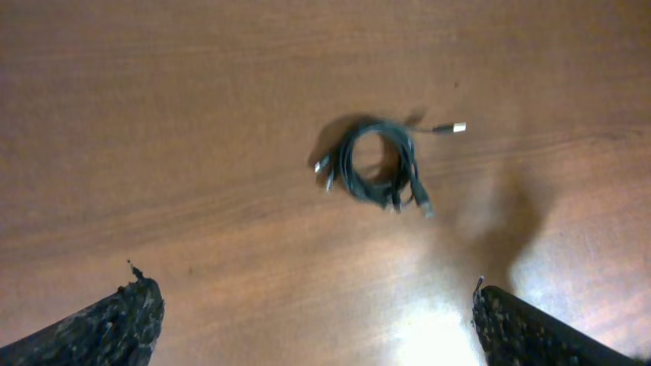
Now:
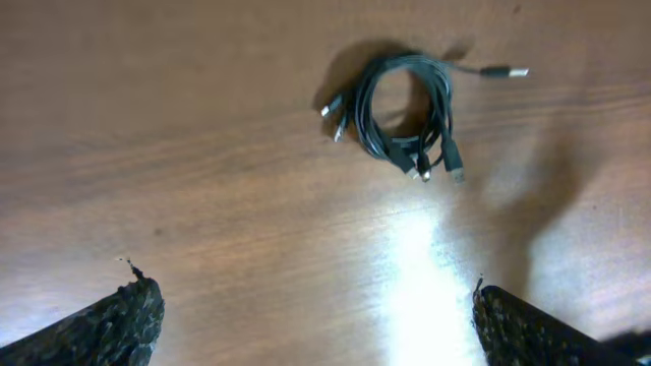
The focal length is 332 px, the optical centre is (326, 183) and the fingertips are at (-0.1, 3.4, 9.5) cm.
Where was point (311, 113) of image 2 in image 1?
[307, 171]
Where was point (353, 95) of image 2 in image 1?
[337, 153]
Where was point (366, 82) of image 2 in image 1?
[346, 143]
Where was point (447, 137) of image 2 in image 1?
[413, 179]
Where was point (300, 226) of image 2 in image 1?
[305, 262]
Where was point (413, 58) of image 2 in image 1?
[380, 125]
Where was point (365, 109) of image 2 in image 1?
[347, 162]
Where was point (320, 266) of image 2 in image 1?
[324, 297]
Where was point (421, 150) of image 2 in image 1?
[395, 191]
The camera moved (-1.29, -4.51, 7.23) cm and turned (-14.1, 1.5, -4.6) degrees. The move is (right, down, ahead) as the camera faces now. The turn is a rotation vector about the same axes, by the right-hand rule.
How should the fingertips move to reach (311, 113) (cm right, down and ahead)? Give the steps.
Same point in image 1: (307, 171)
Lens distortion: small
Corrected for the turn = (307, 171) rotated by (14.1, -1.5, 4.6) degrees = (302, 85)
Parallax in y = 85 - 113 = -28 px
Pixels from centre = 85 - 183 = -98 px
Depth = (focal length * move down - pixels from centre * move ahead) / parallax = (332 * (-4.51) - (-98) * 7.23) / (-28) = (-1497.32 - (-708.54)) / (-28) = -788.78 / (-28) = 28.2 cm
Right of the camera = (x - centre x) * depth / focal length = (311 - 326) * 28.2 / 332 = -1.3 cm
Down from the camera = (y - centre y) * depth / focal length = (113 - 183) * 28.2 / 332 = -5.9 cm
Offset = (right, down, depth) - fingertips = (-1.3, -5.9, 28.2) - (-0.1, 3.4, 9.5) = (-1.2, -9.3, 18.7) cm
Between the fingers? no
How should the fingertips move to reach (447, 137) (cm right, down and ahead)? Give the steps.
Same point in image 1: (413, 179)
Lens distortion: small
Corrected for the turn = (413, 179) rotated by (14.1, -1.5, 4.6) degrees = (410, 103)
Parallax in x = 410 - 447 = -37 px
Pixels from centre = 410 - 326 = 84 px
Depth = (focal length * move right - pixels from centre * move ahead) / parallax = (332 * (-1.29) - 84 * 7.23) / (-37) = (-428.28 - 607.32) / (-37) = -1035.6 / (-37) = 28.0 cm
Right of the camera = (x - centre x) * depth / focal length = (447 - 326) * 28.0 / 332 = 10.2 cm
Down from the camera = (y - centre y) * depth / focal length = (137 - 183) * 28.0 / 332 = -3.9 cm
Offset = (right, down, depth) - fingertips = (10.2, -3.9, 28.0) - (-0.1, 3.4, 9.5) = (10.3, -7.3, 18.5) cm
Between the fingers? no
